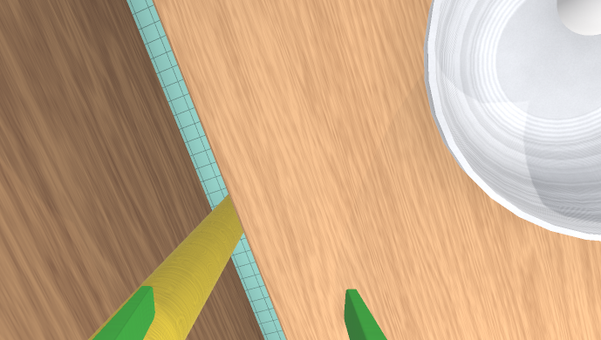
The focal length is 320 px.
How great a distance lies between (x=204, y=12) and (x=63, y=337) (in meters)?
0.405

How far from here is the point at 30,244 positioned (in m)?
0.353

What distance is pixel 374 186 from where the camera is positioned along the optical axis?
0.219 metres

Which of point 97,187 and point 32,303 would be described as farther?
point 97,187

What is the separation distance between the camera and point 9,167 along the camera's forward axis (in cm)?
35.6

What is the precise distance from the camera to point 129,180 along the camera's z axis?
57.4 cm

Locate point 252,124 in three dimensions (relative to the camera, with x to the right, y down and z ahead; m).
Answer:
(-0.033, -0.031, 0.213)

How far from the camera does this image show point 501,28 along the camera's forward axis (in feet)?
0.638

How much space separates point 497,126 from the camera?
0.664 feet

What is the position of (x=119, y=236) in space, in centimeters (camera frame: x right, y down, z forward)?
(-30.0, 11.0, 50.1)

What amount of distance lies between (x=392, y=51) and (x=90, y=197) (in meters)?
0.478

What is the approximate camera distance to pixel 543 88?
0.658 ft

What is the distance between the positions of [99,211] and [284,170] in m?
0.405

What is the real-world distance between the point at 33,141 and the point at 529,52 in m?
0.531

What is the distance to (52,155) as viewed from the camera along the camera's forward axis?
1.390ft

